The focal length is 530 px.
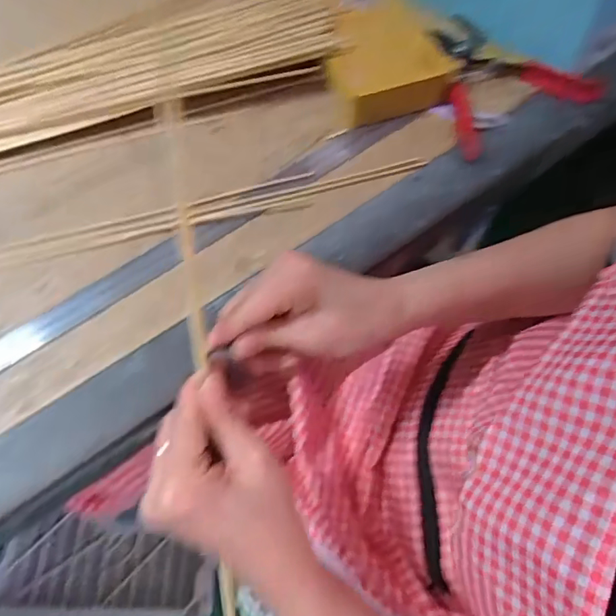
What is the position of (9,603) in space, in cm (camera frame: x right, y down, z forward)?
(-47.5, 46.9, 83.5)

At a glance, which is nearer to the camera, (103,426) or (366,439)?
(103,426)

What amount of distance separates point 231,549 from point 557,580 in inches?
6.24

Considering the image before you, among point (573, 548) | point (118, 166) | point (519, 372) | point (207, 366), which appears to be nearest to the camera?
point (573, 548)

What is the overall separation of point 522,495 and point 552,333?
16.4 centimetres

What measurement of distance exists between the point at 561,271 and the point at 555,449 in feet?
0.523

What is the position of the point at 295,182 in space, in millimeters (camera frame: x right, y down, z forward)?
(-12, -117, 490)

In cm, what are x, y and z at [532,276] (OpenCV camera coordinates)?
(16.1, -2.3, 37.9)

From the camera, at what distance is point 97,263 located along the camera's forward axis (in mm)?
457

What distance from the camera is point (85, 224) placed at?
0.475m

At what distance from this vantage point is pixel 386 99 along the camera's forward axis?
504 mm

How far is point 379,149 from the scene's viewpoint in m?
0.507

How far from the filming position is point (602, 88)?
516 mm

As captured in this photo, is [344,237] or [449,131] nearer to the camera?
[344,237]

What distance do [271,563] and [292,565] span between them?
11 mm

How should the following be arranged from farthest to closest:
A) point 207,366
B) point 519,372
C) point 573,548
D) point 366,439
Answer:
point 366,439, point 519,372, point 207,366, point 573,548

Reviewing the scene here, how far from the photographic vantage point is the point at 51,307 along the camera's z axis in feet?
1.443

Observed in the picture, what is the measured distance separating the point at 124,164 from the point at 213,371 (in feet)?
0.957

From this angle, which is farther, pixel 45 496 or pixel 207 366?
pixel 45 496

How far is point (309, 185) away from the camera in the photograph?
48.9 cm

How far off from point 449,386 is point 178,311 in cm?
22.9

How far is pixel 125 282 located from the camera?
17.48 inches

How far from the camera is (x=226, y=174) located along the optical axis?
0.508 meters
